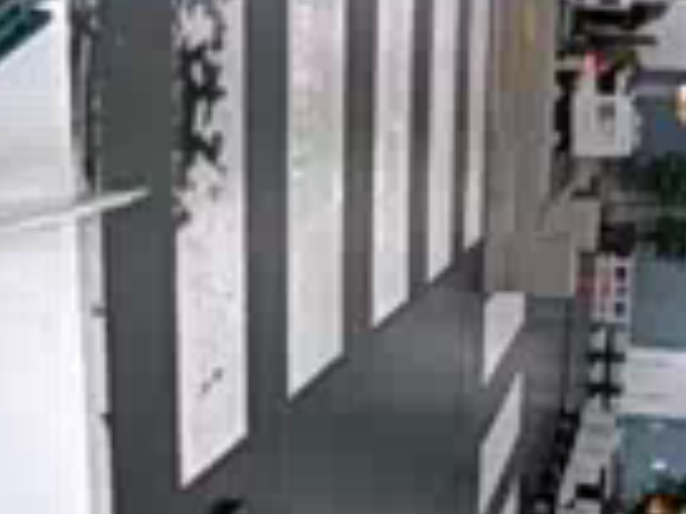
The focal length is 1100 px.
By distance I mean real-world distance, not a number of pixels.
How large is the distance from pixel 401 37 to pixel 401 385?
1.465m

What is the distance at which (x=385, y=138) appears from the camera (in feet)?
13.742

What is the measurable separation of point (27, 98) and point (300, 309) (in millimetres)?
2785

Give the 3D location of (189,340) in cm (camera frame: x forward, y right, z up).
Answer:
(261.6, -34.9, -19.6)

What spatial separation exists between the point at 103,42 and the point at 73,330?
5.333 feet

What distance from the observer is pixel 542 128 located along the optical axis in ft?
23.951

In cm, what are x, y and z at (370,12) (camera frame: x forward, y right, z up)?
(388.2, 11.1, 85.8)

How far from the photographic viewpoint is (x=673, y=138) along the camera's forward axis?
12.275m

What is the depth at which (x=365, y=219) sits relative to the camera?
13.134 ft

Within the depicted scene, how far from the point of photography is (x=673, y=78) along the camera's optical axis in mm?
12241

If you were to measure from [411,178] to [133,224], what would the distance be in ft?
8.013

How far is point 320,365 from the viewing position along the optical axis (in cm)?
358.9

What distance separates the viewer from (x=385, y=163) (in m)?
4.210

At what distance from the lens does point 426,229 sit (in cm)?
500.1

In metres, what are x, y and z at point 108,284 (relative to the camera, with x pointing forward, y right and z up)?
(2.239, -0.455, -0.057)

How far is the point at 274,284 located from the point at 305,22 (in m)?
0.771

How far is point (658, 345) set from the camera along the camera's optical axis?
41.164 feet
